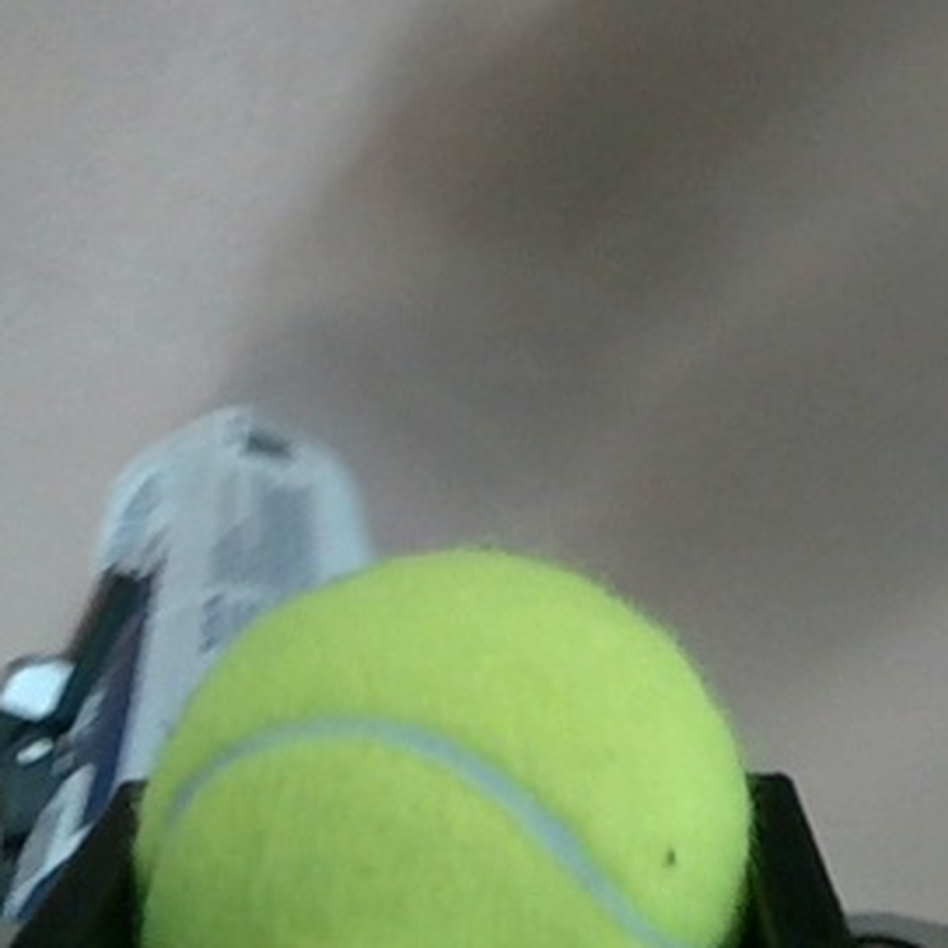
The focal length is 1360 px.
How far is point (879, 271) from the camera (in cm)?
42.7
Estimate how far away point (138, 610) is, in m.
0.304
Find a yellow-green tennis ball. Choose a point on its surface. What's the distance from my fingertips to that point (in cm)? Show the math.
Where the fingertips would meet: at (454, 830), depth: about 16.4 cm
Yellow-green tennis ball: at (446, 820), depth: about 12.0 cm
Ahead = object depth - fingertip depth = 12.0 - 16.4 = -4.4 cm
Right of the fingertips: about 0.2 cm
Down from the fingertips: about -1.7 cm
Total distance = sqrt(ahead^2 + right^2 + down^2) = sqrt((-4.4)^2 + 0.2^2 + (-1.7)^2) = 4.7 cm
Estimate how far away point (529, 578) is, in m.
0.144
